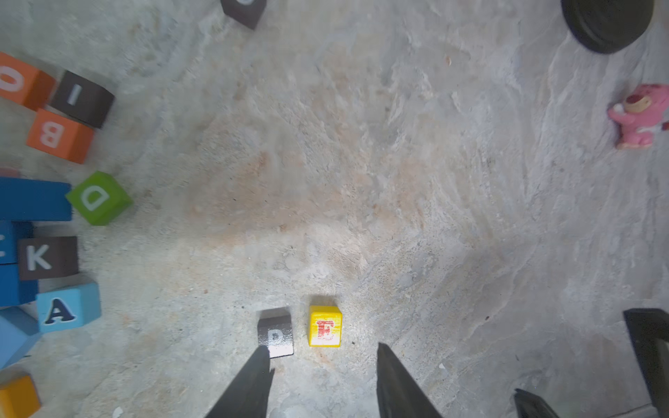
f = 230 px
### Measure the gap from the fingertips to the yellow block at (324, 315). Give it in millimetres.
Roughly 115 mm.

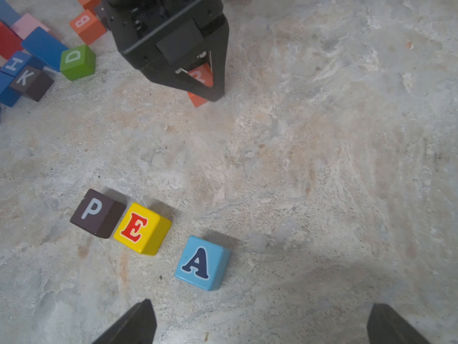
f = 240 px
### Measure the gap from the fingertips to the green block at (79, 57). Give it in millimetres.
Roughly 326 mm.

